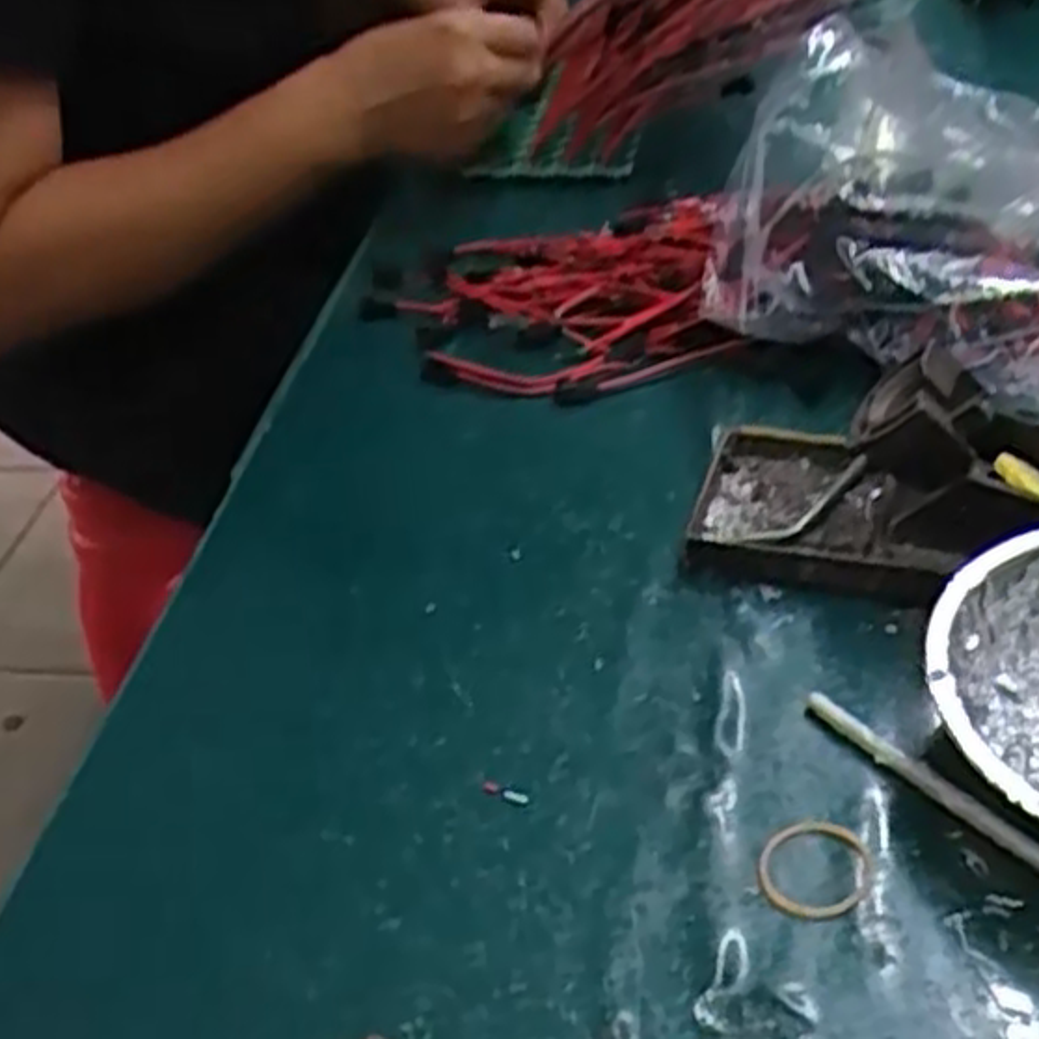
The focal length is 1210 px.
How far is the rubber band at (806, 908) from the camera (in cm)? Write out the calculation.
Endpoints: (756, 870), (873, 870)
Actual size ≈ 3.2 cm
Size in pixels = 873 − 756 = 117 px
Distance = focal length × actual size / size in pixels = 1210 × 3.2 / 117 = 33.1 cm
